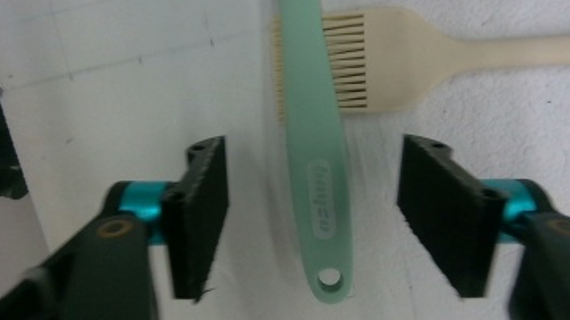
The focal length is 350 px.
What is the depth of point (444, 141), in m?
0.112
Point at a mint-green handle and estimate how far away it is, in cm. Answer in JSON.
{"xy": [314, 133], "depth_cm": 10.5}
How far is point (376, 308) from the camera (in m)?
0.119
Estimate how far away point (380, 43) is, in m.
0.103
